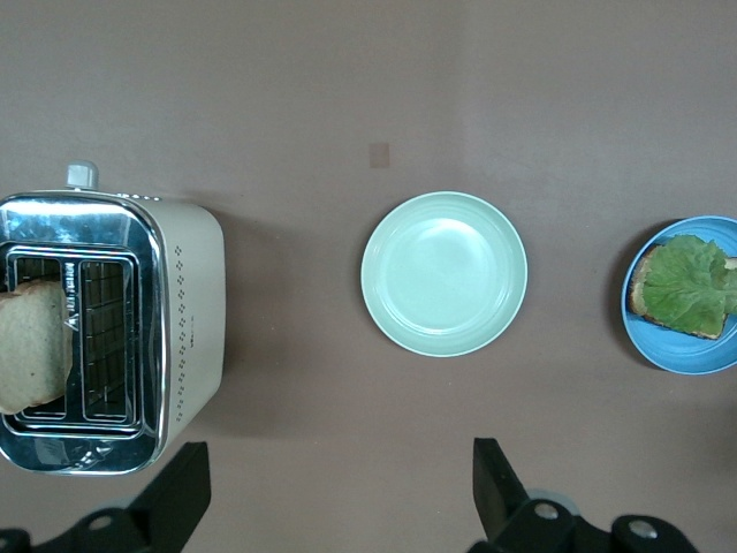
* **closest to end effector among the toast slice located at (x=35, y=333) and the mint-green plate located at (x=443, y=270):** the toast slice
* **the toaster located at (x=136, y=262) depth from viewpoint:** 37 cm
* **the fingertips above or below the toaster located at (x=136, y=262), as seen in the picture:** below
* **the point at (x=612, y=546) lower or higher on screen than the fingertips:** lower
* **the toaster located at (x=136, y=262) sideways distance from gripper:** left: 19 cm
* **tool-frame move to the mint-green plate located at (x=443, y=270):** right: 10 cm, then up: 4 cm, then forward: 39 cm
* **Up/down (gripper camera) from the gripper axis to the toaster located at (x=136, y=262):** up
